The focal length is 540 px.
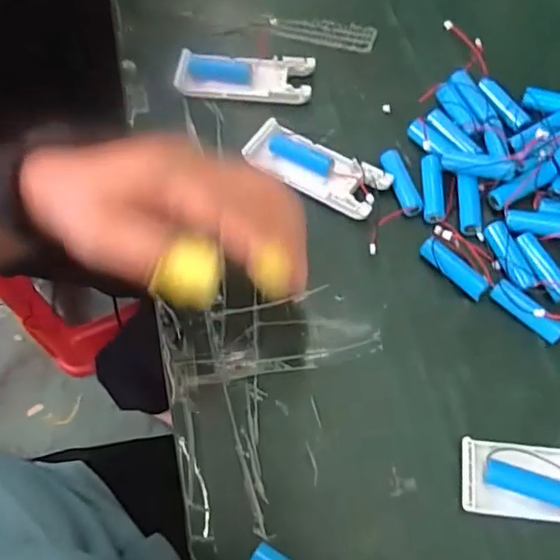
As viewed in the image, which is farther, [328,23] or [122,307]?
[122,307]

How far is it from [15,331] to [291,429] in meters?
1.016

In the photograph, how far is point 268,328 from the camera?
34.9cm

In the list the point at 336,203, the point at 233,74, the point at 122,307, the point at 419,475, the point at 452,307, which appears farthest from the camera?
the point at 122,307

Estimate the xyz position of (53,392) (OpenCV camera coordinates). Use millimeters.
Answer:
(-443, 224, 1087)

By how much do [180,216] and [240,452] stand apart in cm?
14.4

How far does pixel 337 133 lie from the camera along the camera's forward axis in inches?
16.27

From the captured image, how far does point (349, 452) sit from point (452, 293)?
0.406 ft

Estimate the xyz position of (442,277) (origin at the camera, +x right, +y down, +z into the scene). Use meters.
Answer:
(0.108, -0.002, 0.356)

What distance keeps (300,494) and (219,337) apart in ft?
0.362

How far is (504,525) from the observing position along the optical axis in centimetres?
28.2

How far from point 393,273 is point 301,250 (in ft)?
0.370

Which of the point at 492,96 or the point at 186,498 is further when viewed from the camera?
the point at 492,96

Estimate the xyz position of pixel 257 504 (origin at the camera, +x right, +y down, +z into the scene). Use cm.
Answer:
(-1.3, 12.7, 29.9)

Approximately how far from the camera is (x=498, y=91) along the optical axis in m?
0.401

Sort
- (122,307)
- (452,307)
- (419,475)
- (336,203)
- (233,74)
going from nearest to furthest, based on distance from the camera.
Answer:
(419,475) < (452,307) < (336,203) < (233,74) < (122,307)

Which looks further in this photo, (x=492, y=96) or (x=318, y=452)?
(x=492, y=96)

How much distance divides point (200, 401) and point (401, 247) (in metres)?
0.168

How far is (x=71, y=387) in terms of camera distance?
1.091m

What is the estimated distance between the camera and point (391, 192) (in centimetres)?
38.6

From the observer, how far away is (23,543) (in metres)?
0.256

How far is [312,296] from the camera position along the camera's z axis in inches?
14.05

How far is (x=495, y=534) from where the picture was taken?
27.9 centimetres
